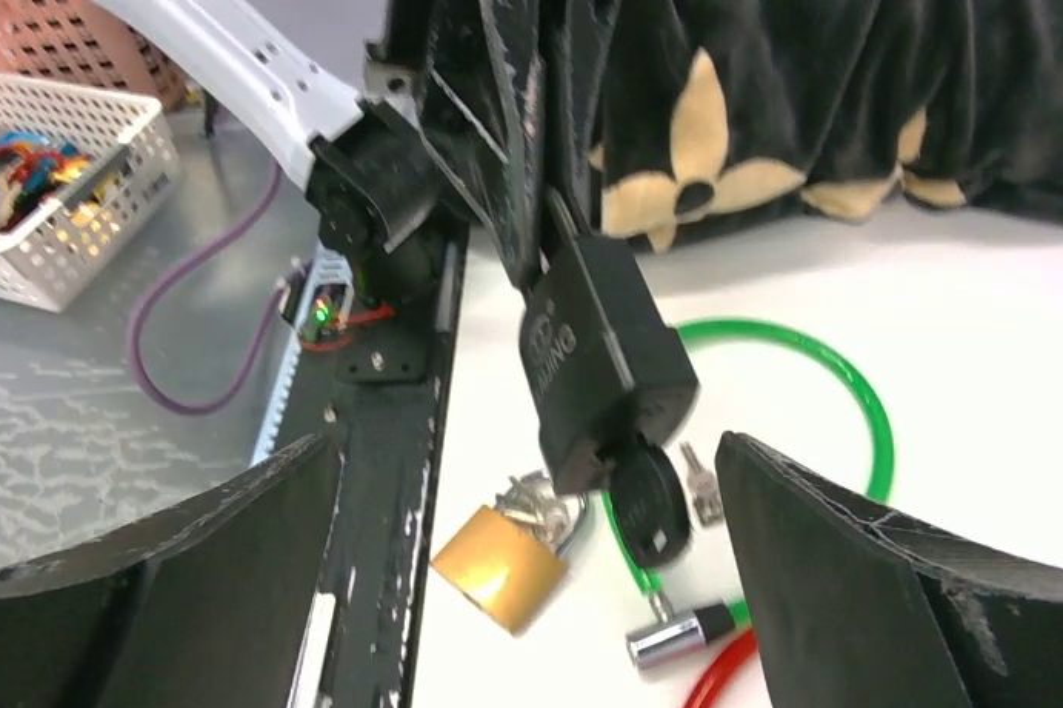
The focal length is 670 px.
1. I'd like to know the width of the gold lock at (502, 568).
about 66 mm
